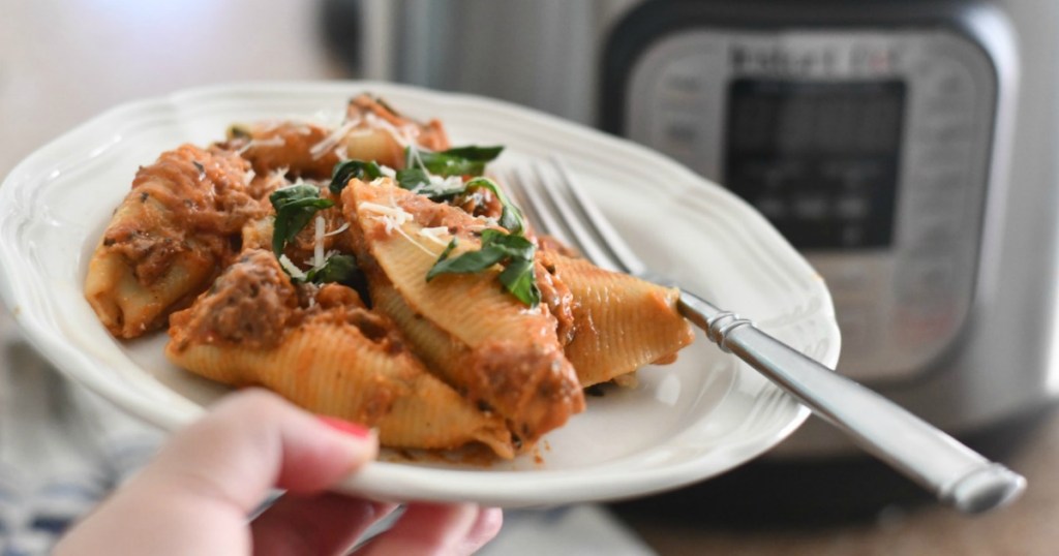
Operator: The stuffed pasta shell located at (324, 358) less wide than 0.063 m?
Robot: Yep.
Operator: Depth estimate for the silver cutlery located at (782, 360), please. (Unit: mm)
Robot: Around 482 mm.
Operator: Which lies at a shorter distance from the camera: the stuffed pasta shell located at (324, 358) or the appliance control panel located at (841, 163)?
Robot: That would be the stuffed pasta shell.
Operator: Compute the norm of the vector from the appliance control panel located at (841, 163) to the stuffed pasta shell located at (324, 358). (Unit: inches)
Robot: Looks like 13.9 in.
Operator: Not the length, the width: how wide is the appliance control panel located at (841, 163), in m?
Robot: The appliance control panel located at (841, 163): about 0.174 m.
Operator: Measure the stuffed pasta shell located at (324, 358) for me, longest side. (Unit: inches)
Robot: Roughly 4.0 in at its longest.
